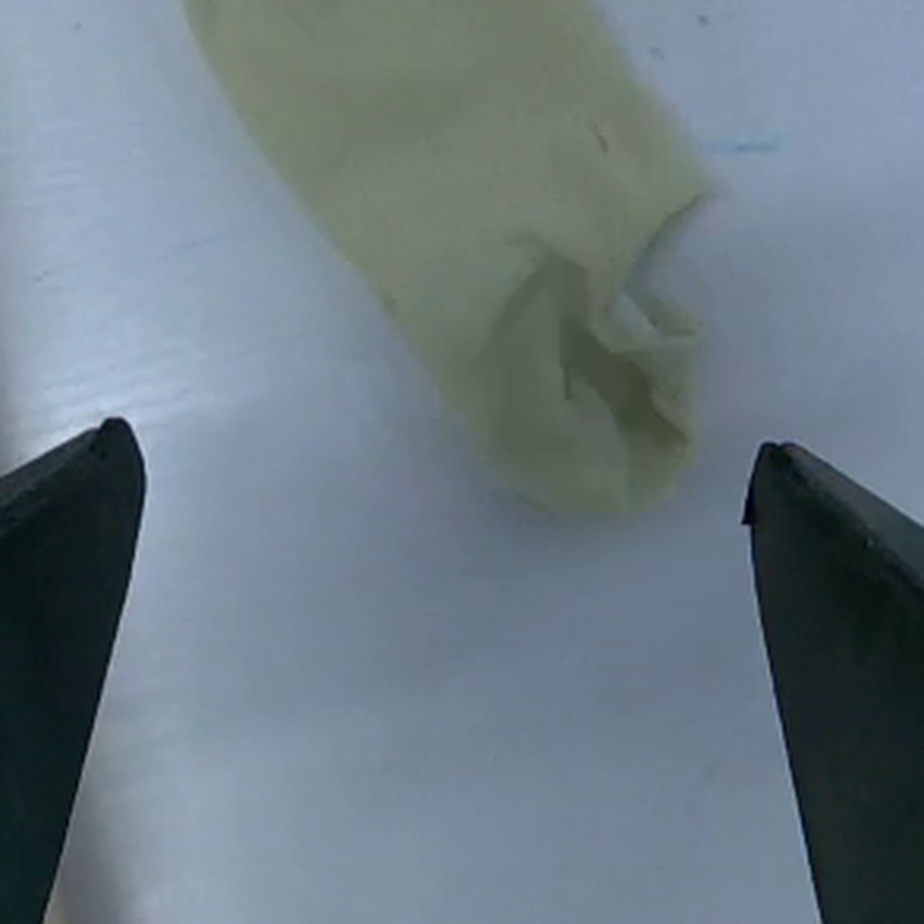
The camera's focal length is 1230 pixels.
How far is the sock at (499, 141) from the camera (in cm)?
26.5
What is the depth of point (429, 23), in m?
0.265
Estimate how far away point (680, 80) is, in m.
0.284
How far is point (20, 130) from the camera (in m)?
0.261
